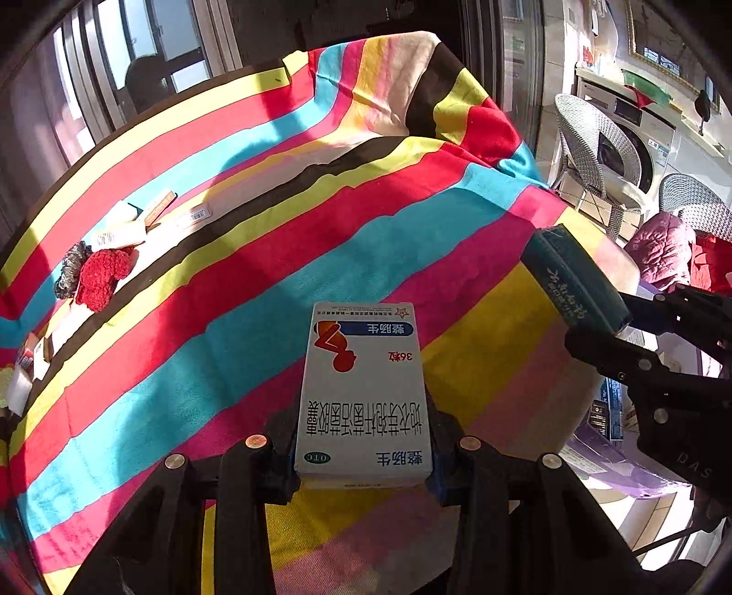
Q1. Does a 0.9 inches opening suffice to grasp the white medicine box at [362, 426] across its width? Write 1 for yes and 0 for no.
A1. 0

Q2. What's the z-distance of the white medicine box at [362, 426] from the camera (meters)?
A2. 0.076 meters

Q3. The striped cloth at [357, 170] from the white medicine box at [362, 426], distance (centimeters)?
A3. 28.3 centimeters

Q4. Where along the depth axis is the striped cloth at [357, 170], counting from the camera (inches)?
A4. 11.2 inches

